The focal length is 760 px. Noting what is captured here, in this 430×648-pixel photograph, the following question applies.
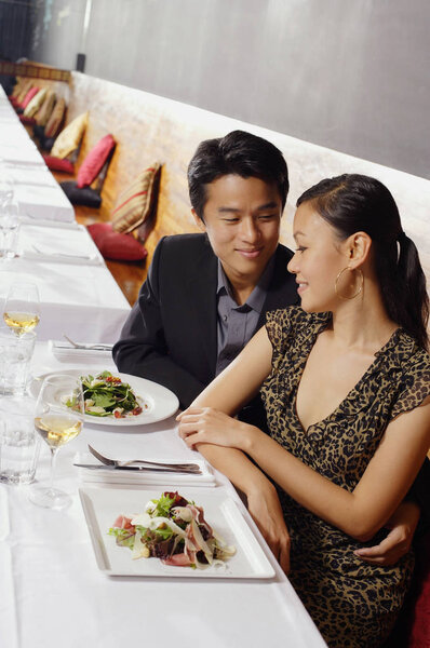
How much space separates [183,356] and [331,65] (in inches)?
62.2

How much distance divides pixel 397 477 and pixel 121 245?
3.68 metres

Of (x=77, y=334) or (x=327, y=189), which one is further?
(x=77, y=334)

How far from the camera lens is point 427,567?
65.4 inches

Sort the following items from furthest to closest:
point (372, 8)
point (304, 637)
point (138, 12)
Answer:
point (138, 12) > point (372, 8) > point (304, 637)

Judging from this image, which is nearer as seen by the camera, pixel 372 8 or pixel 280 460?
pixel 280 460

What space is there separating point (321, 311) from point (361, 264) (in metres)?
0.14

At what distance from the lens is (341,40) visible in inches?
120

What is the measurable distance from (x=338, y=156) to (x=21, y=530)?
2.11 meters

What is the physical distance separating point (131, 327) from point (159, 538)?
42.9 inches

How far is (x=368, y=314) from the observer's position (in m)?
1.75

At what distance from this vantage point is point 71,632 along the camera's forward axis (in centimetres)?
98

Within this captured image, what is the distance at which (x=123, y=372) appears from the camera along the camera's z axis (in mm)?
2020

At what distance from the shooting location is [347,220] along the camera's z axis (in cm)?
169

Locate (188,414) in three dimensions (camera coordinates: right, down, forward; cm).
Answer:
(-6, 20, 169)

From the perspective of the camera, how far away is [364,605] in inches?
63.4

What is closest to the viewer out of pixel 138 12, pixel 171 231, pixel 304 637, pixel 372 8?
pixel 304 637

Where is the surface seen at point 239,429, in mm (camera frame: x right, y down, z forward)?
(54, 232, 1666)

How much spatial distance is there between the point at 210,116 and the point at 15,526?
3614 millimetres

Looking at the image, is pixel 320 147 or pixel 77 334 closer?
pixel 77 334

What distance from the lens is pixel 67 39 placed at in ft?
35.0

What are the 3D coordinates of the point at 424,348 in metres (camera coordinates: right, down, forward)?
(0.48, 0.06, 1.73)

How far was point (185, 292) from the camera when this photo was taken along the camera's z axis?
2.23m
